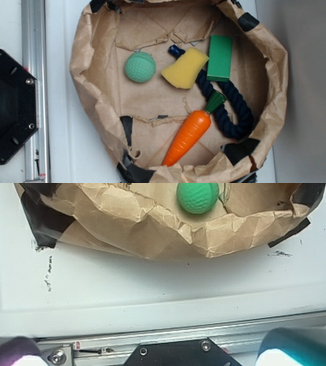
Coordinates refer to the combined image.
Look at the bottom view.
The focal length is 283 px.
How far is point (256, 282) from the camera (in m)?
0.28
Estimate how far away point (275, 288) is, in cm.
28.0
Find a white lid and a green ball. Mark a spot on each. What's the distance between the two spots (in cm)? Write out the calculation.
White lid: pixel (164, 290), depth: about 28.0 cm
Green ball: pixel (198, 192), depth: about 26.3 cm
Difference in the image plane: about 9.9 cm
Depth difference = 28.0 - 26.3 = 1.7 cm
Total distance = sqrt(difference in the image plane^2 + depth difference^2) = sqrt(9.9^2 + 1.7^2) = 10.0 cm
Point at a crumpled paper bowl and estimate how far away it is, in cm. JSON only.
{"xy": [122, 211], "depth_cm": 18.6}
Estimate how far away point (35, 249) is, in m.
0.28
